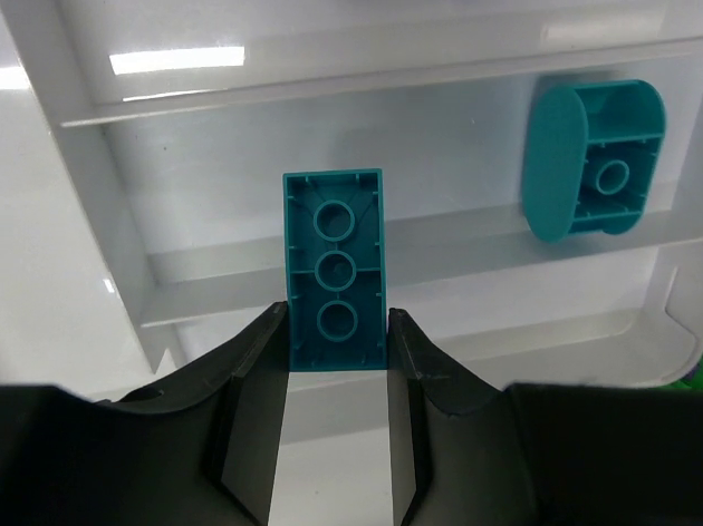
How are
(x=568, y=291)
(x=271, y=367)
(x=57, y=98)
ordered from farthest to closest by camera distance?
1. (x=568, y=291)
2. (x=57, y=98)
3. (x=271, y=367)

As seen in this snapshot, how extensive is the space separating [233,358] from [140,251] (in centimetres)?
11.7

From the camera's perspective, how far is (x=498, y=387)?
247 millimetres

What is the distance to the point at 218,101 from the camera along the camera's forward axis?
0.166 meters

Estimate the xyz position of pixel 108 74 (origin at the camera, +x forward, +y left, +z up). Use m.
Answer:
(0.160, 0.089, 0.069)

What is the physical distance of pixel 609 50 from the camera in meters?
0.181

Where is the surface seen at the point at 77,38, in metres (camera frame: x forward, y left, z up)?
(0.153, 0.096, 0.079)

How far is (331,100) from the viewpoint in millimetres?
177

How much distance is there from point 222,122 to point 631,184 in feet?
0.531

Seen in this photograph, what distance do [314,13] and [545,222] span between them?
124 mm

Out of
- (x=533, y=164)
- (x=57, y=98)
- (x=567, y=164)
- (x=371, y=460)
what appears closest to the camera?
(x=57, y=98)

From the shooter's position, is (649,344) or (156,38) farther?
(649,344)

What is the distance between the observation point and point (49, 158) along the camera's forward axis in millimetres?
173

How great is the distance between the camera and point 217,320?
0.217 meters

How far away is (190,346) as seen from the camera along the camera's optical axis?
22.2cm

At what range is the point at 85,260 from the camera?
19.4cm

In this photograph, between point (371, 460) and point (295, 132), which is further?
point (371, 460)

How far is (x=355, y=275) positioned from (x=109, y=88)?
0.116 meters

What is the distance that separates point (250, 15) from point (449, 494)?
0.540 ft

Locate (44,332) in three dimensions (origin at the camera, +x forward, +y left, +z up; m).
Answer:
(0.209, 0.148, -0.034)

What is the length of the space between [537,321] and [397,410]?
0.594ft

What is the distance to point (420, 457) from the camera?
0.221ft

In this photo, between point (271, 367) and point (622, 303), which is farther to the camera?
point (622, 303)
